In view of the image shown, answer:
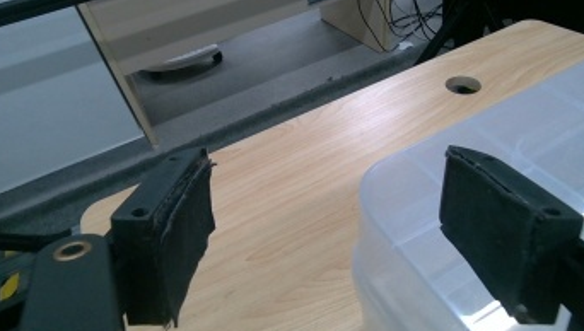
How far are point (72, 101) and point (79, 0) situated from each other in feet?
1.64

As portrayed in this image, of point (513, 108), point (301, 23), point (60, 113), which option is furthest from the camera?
point (301, 23)

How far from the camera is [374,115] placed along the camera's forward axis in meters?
0.52

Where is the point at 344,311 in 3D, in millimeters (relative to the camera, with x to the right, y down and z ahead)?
(46, 129, 334)

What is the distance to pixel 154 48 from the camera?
1.31 m

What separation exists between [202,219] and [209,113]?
1.58 m

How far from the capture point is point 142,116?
4.656ft

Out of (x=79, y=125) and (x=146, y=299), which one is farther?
(x=79, y=125)

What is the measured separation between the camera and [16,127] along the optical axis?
121.8 cm

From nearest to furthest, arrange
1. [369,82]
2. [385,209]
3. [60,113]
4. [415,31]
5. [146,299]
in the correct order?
[146,299] < [385,209] < [60,113] < [369,82] < [415,31]

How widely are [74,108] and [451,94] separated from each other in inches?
48.88

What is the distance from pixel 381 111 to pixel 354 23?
1.46 meters

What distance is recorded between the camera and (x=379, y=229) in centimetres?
17.8

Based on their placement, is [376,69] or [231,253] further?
[376,69]

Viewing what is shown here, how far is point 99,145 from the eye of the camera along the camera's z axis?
139.9cm

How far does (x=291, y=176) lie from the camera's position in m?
0.46

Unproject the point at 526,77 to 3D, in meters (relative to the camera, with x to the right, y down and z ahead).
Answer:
(0.342, -0.128, 0.533)

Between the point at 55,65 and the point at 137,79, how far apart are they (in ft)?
2.56

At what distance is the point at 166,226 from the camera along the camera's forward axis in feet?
0.24

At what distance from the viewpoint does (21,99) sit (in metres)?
1.18

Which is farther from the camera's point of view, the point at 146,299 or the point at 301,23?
the point at 301,23

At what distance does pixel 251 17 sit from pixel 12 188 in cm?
108.4

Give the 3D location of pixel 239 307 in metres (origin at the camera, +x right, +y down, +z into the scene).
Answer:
(-0.048, 0.132, 0.349)
